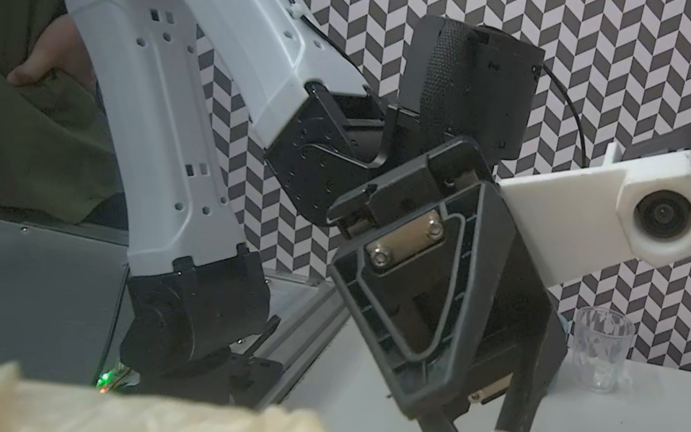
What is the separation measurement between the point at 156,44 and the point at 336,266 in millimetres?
273

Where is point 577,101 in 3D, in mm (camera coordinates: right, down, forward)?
(294, -138, 565)

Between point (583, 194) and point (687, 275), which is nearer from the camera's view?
point (583, 194)

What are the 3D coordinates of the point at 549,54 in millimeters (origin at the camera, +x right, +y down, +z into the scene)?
(255, -191, 563)

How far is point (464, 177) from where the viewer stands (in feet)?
0.566

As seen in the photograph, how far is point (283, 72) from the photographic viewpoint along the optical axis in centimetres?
28.5

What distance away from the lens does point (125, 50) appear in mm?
381

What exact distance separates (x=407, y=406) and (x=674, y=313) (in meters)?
0.620

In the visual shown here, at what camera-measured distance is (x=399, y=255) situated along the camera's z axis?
16.8cm

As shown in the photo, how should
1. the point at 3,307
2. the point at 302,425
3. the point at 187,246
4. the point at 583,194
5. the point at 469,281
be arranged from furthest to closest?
the point at 3,307 → the point at 187,246 → the point at 583,194 → the point at 469,281 → the point at 302,425

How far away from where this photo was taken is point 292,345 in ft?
2.000

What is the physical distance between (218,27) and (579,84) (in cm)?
43.8

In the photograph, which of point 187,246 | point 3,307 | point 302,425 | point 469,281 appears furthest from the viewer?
point 3,307

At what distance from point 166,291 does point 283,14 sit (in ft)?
0.688

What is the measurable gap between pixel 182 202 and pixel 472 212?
28.4 centimetres

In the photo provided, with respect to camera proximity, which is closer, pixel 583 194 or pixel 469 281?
pixel 469 281

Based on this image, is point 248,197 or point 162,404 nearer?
point 162,404

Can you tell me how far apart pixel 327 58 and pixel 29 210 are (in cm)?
74.2

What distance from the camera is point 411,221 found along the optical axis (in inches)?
6.62

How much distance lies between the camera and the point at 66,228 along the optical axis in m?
0.885

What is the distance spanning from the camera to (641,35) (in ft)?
1.692

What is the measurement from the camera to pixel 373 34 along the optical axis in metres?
0.635

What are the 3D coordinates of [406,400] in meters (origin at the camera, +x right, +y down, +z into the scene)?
(0.018, 0.048, 0.138)
